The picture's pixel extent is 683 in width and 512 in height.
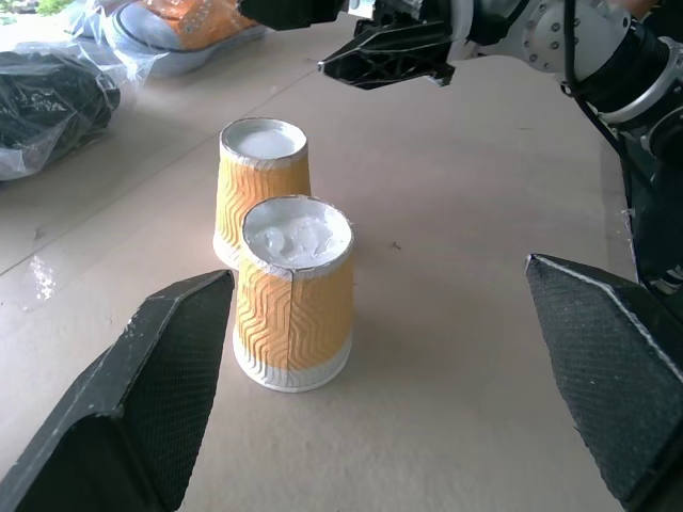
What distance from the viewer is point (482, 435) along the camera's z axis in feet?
0.719

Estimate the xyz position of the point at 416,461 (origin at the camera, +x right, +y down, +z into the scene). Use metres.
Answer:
(0.038, 0.100, 0.207)

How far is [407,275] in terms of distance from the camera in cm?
29.7

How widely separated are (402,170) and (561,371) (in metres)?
0.336

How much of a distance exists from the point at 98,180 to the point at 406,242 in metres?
0.259

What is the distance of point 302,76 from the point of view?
53.8 cm

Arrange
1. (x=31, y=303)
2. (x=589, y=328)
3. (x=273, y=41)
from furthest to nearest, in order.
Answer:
1. (x=273, y=41)
2. (x=31, y=303)
3. (x=589, y=328)

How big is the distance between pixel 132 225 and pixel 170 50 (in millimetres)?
275

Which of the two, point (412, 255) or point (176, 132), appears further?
point (176, 132)

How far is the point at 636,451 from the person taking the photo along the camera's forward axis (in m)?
0.061

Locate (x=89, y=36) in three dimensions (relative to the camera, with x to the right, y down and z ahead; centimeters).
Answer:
(-28.8, -25.6, 47.6)

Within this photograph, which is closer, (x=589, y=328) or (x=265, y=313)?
(x=589, y=328)

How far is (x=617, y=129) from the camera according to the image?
0.311 m

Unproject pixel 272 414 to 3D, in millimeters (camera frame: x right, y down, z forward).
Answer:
(-35, 80, 216)

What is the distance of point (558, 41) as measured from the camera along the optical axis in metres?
0.261

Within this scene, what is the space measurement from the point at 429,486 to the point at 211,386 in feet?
0.512

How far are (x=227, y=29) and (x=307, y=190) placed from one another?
38.2cm

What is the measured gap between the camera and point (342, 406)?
22.3 cm

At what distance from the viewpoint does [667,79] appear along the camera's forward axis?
0.274m

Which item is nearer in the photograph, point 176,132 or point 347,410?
point 347,410

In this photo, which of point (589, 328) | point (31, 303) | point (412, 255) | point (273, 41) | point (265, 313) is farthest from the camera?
point (273, 41)

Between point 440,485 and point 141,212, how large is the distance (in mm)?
277

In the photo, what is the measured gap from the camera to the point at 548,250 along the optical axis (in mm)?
332
